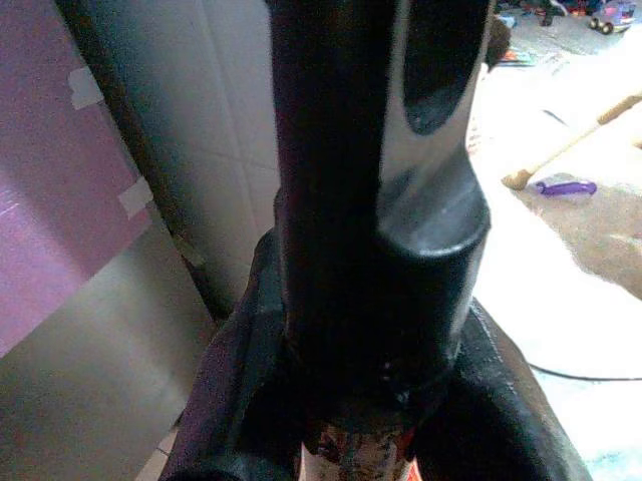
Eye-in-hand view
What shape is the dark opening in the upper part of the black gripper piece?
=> It is a long slot with a rounded lower end.
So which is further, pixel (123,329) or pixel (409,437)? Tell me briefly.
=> The farther one is pixel (123,329).
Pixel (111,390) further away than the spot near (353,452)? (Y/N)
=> Y.
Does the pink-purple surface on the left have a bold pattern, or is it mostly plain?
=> Mostly plain
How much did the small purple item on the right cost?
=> Can't tell from the photo
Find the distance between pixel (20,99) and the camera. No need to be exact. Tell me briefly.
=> About 358 mm from the camera.
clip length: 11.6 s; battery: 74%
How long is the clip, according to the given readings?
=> The clip is 11.6 s long.
